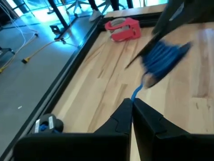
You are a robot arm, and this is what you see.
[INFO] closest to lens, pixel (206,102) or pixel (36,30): pixel (206,102)
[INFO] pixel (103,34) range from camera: 2 ft
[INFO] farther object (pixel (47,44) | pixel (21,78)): pixel (47,44)
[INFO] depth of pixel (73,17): 10 ft
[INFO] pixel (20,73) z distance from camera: 8 ft
